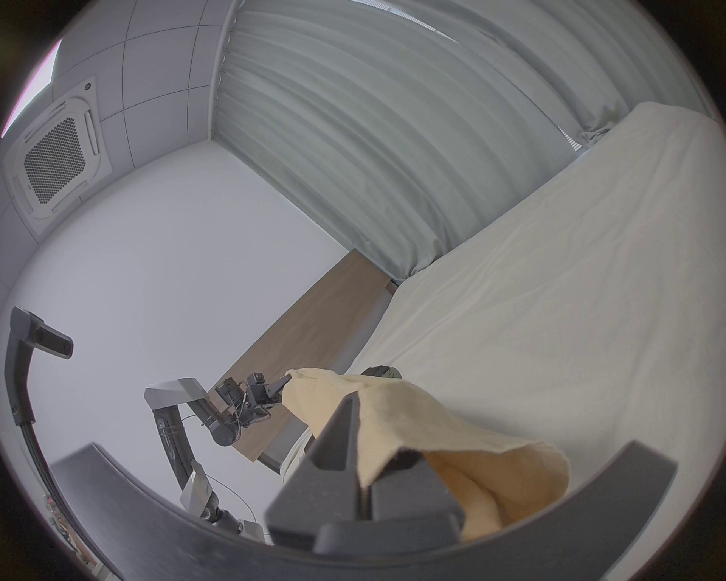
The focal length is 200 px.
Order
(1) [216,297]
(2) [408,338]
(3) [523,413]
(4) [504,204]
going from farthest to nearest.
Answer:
(1) [216,297]
(4) [504,204]
(2) [408,338]
(3) [523,413]

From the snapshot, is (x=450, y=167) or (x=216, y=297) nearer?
(x=450, y=167)

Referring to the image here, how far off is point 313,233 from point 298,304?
67.2 cm

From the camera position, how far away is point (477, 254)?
80.4 cm

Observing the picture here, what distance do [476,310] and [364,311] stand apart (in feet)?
2.889

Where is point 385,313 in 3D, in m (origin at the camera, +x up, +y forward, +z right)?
(-0.146, 1.289, 0.155)

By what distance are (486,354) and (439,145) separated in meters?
0.997

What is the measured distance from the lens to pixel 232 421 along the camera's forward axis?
14.76 inches

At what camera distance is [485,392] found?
0.319 metres

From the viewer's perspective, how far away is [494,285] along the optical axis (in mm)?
546

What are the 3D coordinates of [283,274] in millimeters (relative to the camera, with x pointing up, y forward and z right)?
(114, 1275, -537)

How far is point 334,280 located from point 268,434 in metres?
1.001

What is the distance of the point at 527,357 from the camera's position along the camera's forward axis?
0.291 m

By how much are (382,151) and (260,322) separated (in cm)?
123.9

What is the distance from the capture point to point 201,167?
129.2 centimetres

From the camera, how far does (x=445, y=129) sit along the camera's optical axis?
2.469ft

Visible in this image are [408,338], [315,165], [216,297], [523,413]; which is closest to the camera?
[523,413]

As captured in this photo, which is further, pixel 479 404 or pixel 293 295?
pixel 293 295

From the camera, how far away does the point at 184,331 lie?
2.775 ft

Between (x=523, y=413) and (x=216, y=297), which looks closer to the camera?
(x=523, y=413)

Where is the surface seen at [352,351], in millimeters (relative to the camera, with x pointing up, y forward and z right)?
(-381, 1201, -62)

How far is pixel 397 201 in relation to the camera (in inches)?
45.14

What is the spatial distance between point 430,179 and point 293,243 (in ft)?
3.417
